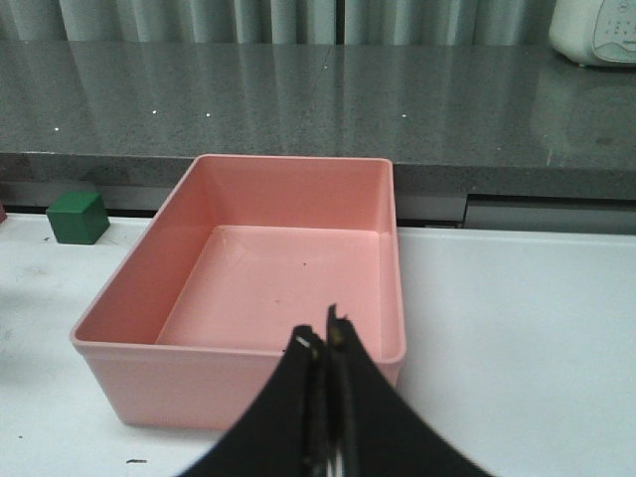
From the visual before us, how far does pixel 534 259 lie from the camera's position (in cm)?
58.6

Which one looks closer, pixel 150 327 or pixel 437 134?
pixel 150 327

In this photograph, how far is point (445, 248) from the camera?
60.6cm

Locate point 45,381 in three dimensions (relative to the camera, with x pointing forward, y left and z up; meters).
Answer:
(0.451, 0.246, -0.141)

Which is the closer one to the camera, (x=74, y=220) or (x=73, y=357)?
(x=73, y=357)

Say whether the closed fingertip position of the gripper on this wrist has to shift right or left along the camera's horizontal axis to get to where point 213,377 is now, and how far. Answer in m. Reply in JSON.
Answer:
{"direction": "left", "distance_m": 0.077}

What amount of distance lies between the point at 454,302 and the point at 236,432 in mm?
485

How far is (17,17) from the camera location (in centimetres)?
116.5

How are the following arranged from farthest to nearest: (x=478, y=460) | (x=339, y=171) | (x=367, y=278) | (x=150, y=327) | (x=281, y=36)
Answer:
(x=281, y=36)
(x=339, y=171)
(x=367, y=278)
(x=150, y=327)
(x=478, y=460)

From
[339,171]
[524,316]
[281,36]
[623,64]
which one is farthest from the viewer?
[281,36]

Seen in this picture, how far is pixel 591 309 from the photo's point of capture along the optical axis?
51.4 centimetres

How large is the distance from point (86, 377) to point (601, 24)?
37.21 inches

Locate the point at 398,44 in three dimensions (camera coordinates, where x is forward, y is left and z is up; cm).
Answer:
(110.7, -18.9, 41.1)

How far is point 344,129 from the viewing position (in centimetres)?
69.6

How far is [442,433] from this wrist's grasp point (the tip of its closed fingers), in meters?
0.328

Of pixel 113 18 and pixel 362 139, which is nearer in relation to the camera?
pixel 362 139

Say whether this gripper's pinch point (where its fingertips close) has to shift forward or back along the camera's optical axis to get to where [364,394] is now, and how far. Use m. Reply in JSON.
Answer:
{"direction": "back", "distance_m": 0.035}

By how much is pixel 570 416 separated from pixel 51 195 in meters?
0.667

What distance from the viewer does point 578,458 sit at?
0.378m

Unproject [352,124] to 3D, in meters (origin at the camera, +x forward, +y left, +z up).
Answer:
(0.714, -0.055, 0.149)

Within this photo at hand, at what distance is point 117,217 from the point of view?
68.2cm

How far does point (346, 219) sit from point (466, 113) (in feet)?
0.885

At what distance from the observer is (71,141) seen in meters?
0.667

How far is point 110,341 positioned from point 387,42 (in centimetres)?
95.0

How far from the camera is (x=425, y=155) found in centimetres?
62.1

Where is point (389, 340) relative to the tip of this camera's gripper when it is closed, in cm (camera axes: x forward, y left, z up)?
(29.6, -5.9, -6.3)

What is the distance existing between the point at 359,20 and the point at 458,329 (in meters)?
0.834
